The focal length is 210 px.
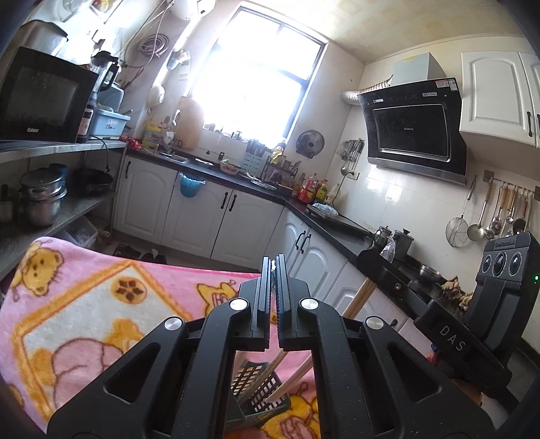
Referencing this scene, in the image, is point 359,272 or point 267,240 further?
point 267,240

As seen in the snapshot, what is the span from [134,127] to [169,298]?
1529 mm

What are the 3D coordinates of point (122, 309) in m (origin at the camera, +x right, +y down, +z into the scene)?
(-0.302, 0.193, 0.316)

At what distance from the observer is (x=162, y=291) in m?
0.432

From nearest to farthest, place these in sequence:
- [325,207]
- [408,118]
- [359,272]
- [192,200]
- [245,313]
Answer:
[245,313]
[359,272]
[408,118]
[192,200]
[325,207]

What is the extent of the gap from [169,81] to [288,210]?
161.7 cm

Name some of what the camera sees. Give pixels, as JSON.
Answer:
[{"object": "L-shaped black counter", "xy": [329, 228]}]

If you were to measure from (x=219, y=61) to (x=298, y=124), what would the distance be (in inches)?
42.12

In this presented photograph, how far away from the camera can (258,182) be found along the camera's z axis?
176.3cm

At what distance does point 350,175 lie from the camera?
71.52 inches

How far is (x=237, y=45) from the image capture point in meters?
1.648

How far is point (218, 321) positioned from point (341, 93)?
2.505m

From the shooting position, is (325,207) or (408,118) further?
(325,207)

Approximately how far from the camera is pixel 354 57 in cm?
187.5

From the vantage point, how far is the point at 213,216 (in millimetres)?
1460

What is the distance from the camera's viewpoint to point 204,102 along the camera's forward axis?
5.739ft

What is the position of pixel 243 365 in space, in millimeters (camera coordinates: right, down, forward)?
(-33, 191, 214)

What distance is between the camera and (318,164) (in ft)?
6.925
